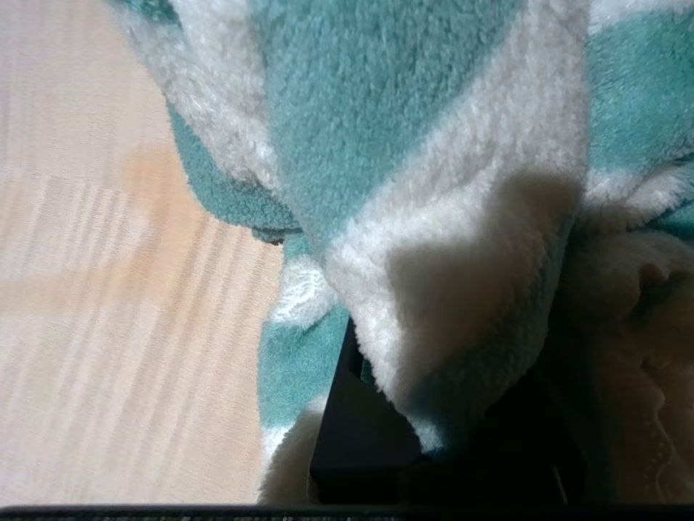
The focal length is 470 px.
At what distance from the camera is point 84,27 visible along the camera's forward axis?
0.630 ft

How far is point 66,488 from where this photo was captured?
0.18m

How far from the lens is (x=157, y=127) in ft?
0.58

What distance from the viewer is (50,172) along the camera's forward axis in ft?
0.63

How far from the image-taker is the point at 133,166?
18.1cm

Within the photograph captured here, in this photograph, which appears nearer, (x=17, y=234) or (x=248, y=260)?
(x=248, y=260)

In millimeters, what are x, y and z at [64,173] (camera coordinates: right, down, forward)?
(-110, -34, 191)

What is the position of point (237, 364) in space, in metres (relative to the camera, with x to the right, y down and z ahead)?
(-0.037, 0.036, 0.162)

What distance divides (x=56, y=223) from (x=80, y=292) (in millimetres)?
30

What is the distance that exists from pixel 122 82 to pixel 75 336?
0.10 meters

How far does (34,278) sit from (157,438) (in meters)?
0.08

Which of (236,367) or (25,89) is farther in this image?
(25,89)

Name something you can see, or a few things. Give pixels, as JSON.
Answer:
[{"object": "fabric", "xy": [427, 144]}]

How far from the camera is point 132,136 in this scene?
182 mm

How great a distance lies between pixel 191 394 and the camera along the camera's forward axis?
6.58 inches

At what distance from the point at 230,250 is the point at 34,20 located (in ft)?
0.44

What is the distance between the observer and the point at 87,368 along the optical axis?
182 millimetres
